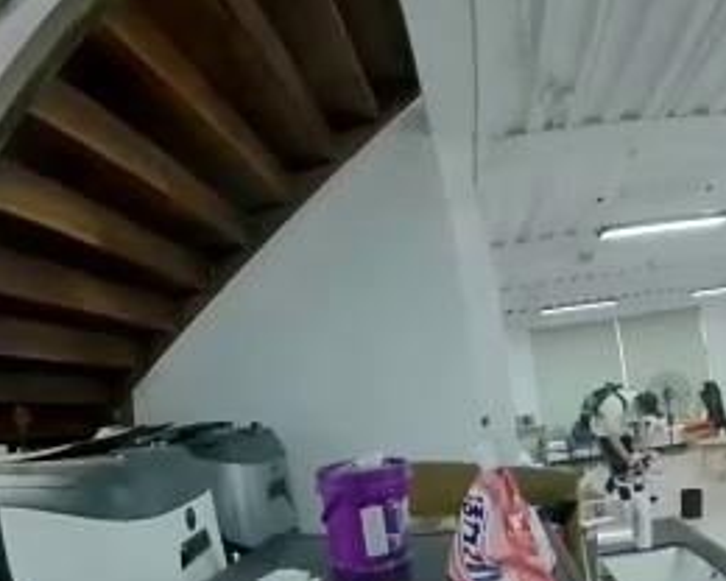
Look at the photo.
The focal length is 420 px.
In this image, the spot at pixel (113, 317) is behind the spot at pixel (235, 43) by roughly 0.33 metres.
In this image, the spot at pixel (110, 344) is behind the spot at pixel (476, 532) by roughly 1.27 metres.
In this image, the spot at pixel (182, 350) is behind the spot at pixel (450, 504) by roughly 0.85 metres.
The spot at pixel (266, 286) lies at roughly 1.88 metres from the camera.
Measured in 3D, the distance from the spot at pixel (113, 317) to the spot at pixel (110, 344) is 0.29 metres.
